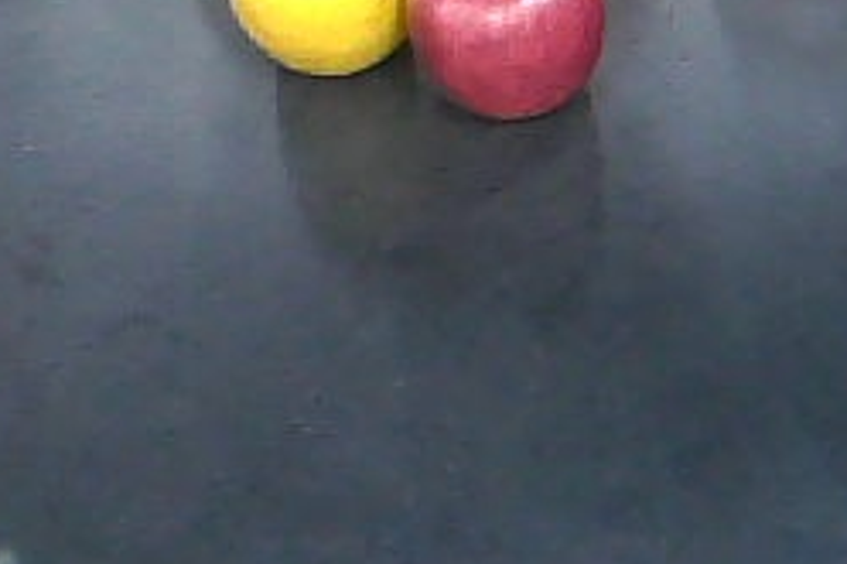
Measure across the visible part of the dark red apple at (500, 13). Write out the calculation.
Real span ≈ 7.1 cm
Opposite edges: (408, 13), (602, 13)
Span in pixels = 602 − 408 = 194 px
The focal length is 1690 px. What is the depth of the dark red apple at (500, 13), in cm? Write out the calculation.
Depth = focal length × real span ÷ span in pixels = 1690 × 7.1 ÷ 194 = 61.9 cm
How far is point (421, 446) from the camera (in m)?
0.563
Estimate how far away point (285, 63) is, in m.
0.684
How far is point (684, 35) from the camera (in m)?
0.676
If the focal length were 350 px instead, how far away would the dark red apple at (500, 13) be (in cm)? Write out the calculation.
Depth = focal length × real span ÷ span in pixels = 350 × 7.1 ÷ 194 = 12.8 cm
